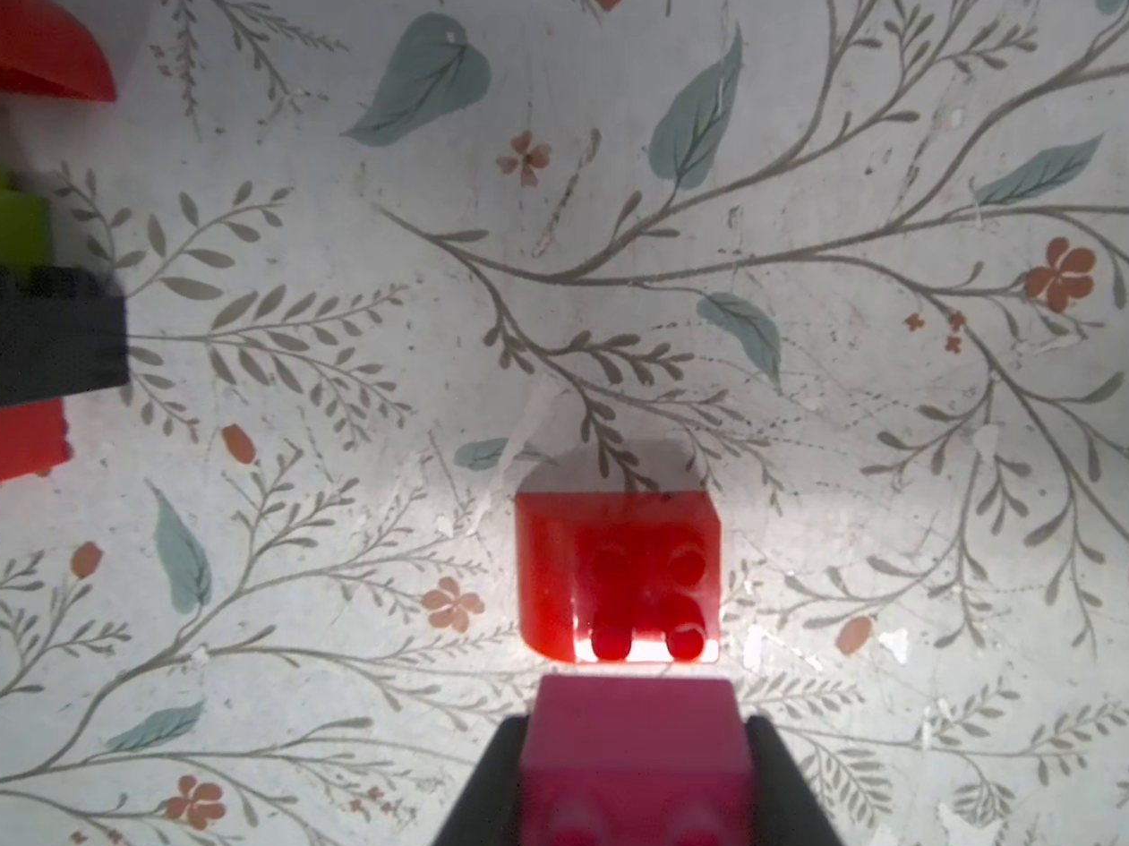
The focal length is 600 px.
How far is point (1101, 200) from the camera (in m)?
0.136
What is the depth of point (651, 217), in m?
0.135
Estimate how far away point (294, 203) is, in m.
0.134
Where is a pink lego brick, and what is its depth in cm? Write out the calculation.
Position in the image: (634, 773)
Edge pixels: (520, 809), (751, 809)
Span in pixels = 751 - 520 = 231 px
Actual span ≈ 2.9 cm
Distance = focal length · actual span / span in pixels = 600 · 2.9 / 231 = 7.5 cm
